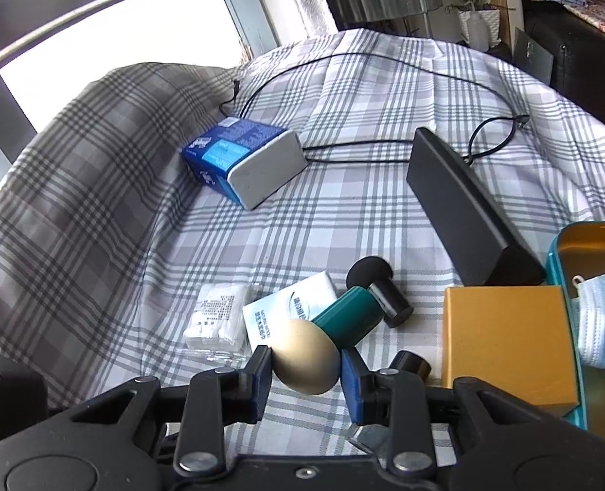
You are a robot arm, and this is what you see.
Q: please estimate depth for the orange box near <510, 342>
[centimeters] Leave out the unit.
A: 19.0
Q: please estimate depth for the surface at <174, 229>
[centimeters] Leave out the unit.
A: 45.4
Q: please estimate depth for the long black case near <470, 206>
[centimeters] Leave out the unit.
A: 24.5
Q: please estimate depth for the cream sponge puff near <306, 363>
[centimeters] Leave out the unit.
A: 13.0
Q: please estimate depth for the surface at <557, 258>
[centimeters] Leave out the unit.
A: 22.1
